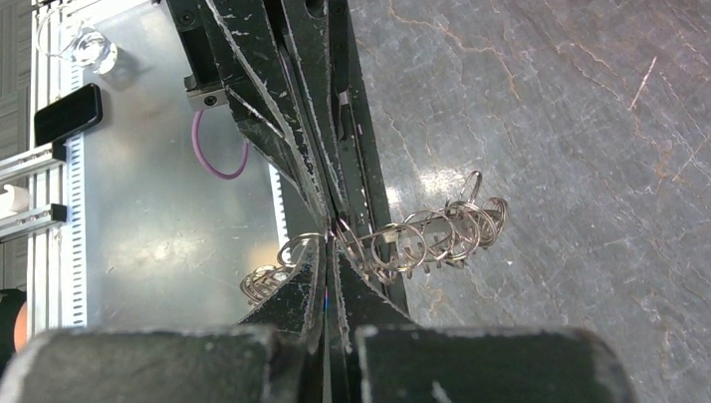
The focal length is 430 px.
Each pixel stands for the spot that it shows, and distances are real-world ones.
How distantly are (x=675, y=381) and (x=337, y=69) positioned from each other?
471mm

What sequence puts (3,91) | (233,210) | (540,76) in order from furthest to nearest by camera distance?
(3,91)
(233,210)
(540,76)

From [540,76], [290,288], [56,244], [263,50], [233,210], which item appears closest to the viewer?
[290,288]

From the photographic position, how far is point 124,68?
71.2 centimetres

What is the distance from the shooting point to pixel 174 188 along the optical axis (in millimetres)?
639

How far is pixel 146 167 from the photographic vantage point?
0.660 m

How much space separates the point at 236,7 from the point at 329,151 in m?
0.058

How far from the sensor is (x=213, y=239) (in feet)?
1.984

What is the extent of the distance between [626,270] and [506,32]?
315 mm

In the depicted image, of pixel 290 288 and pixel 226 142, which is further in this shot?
pixel 226 142

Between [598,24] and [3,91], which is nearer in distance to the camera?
[598,24]

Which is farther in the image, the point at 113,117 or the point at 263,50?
the point at 113,117

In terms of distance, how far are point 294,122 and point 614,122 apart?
0.474 m

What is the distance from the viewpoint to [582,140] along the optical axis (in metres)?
0.505

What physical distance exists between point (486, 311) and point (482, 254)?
0.212ft

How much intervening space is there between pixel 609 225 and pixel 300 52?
1.487ft

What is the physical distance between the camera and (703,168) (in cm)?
47.0

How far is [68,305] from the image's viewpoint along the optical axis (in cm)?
65.4

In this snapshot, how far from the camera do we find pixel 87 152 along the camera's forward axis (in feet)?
2.297

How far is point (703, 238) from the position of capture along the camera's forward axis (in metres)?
0.458

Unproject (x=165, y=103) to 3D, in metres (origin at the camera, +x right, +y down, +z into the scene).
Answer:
(-0.308, -0.159, 0.674)

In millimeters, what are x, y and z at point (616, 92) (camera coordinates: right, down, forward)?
(299, -125, 505)

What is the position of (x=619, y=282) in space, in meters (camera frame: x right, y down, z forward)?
(0.280, 0.086, 0.470)
